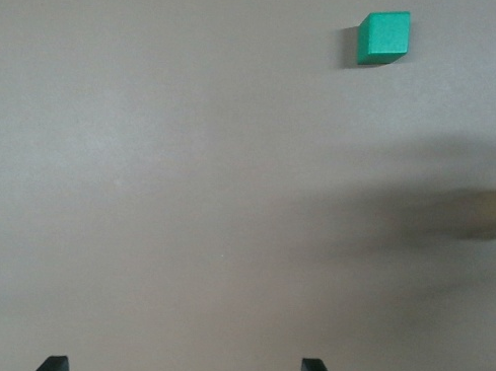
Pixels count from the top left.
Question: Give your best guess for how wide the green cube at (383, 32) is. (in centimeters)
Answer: 6.0 cm

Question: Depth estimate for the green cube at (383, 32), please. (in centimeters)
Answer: 48.8 cm

